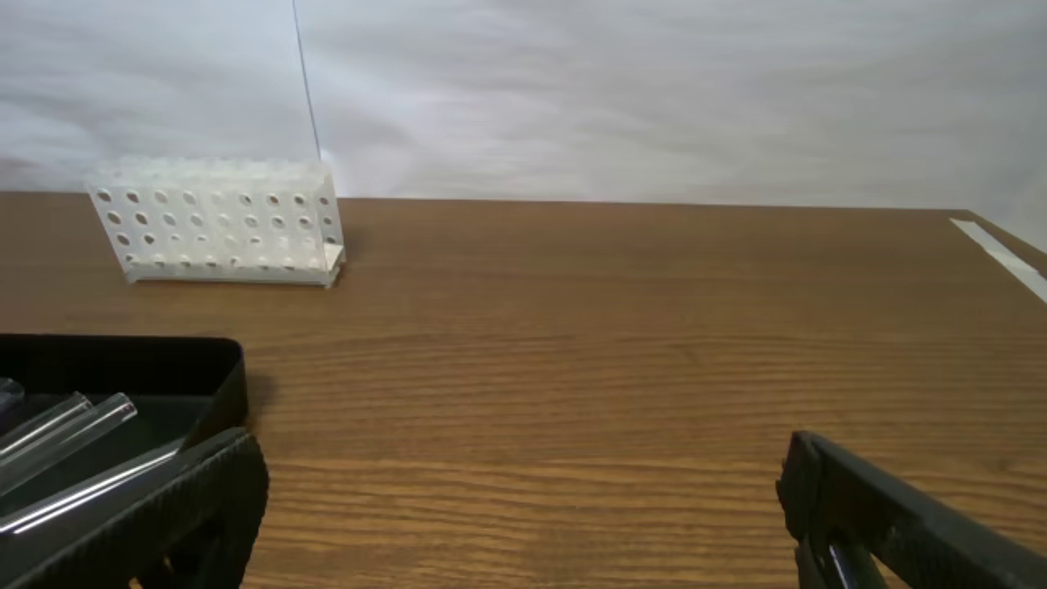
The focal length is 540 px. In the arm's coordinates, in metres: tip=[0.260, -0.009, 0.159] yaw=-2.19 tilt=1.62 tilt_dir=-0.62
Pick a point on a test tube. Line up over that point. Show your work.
Test tube: at (89, 426)
Spot straight below the gripper: below the image
Gap right in the image ≈ -0.262 m
Gap up in the image ≈ 0.141 m
Image right, in the arm's axes = (cos(yaw), sin(yaw)) = (cos(-2.19), sin(-2.19)) = (-0.580, -0.814)
Image up, in the arm's axes = (-sin(yaw), cos(yaw)) = (0.814, -0.580)
Move = gap right × image right + gap up × image up = -0.262 × (-0.580, -0.814) + 0.141 × (0.814, -0.580) = (0.267, 0.131) m
Target = tip + move = (0.260, -0.009) + (0.267, 0.131) = (0.527, 0.122) m
Length of the move = √(0.267² + 0.131²) = 0.297 m
Lined up before moving (within 0.02 m)? 0.297 ≥ 0.02, so no
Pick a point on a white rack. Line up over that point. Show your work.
White rack: at (208, 220)
Spot straight below the gripper: below the image
Gap right in the image ≈ -0.275 m
Gap up in the image ≈ 0.315 m
Image right, in the arm's axes = (cos(yaw), sin(yaw)) = (cos(-2.19), sin(-2.19)) = (-0.580, -0.814)
Image up, in the arm's axes = (-sin(yaw), cos(yaw)) = (0.814, -0.580)
Move = gap right × image right + gap up × image up = -0.275 × (-0.580, -0.814) + 0.315 × (0.814, -0.580) = (0.416, 0.041) m
Target = tip + move = (0.260, -0.009) + (0.416, 0.041) = (0.676, 0.032) m
Length of the move = √(0.416² + 0.041²) = 0.418 m
Lined up before moving (within 0.02 m)? 0.418 ≥ 0.02, so no
